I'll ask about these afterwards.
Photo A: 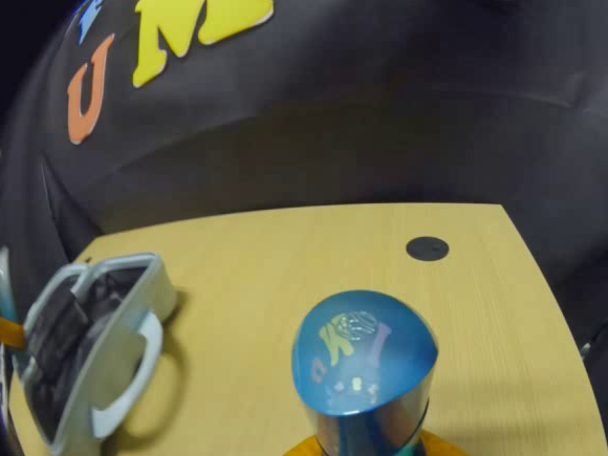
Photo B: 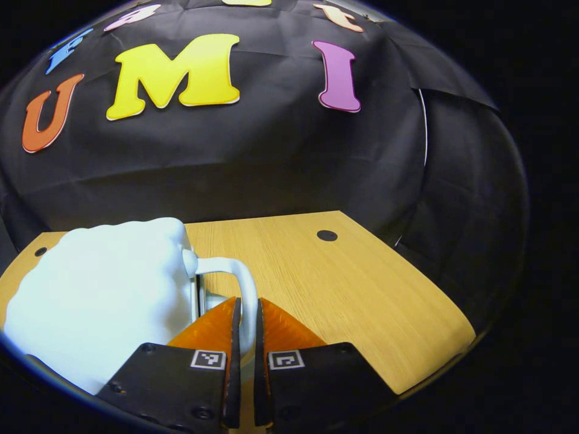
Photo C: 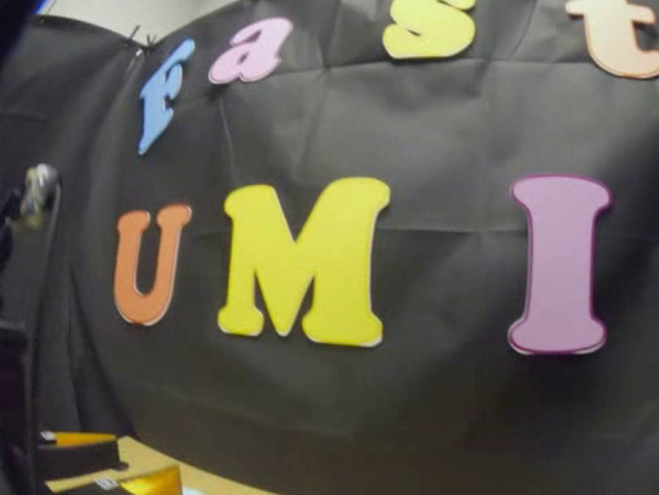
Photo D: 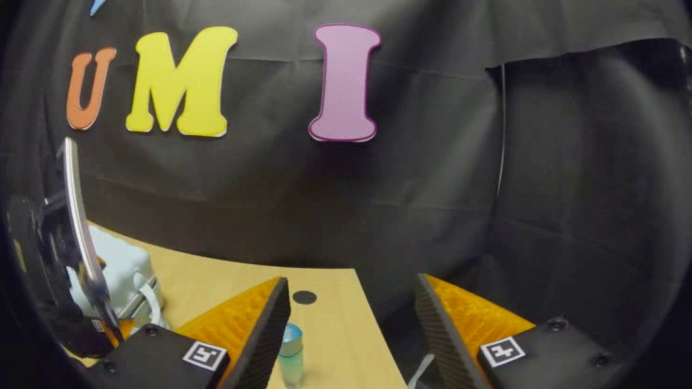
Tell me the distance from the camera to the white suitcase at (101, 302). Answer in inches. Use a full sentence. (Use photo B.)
The white suitcase at (101, 302) sits 2.9 inches from the camera.
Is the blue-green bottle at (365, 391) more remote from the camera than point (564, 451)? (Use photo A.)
No.
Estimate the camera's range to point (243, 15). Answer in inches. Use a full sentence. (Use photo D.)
Point (243, 15) is at a depth of 25.0 inches.
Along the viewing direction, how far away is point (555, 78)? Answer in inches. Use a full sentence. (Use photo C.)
Measured from the camera, point (555, 78) is 27.3 inches away.
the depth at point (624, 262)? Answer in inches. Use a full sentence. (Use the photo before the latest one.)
The estimated depth of point (624, 262) from the camera is 23.6 inches.
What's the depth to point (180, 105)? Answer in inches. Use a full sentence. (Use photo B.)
From the look of it, point (180, 105) is 12.4 inches from the camera.
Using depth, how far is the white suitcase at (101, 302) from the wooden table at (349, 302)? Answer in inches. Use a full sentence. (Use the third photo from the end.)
The segment joining the white suitcase at (101, 302) and the wooden table at (349, 302) has a length of 13.5 inches.
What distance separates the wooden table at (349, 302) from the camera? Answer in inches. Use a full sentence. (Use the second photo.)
From where the picture was taken, the wooden table at (349, 302) is about 11.7 inches away.
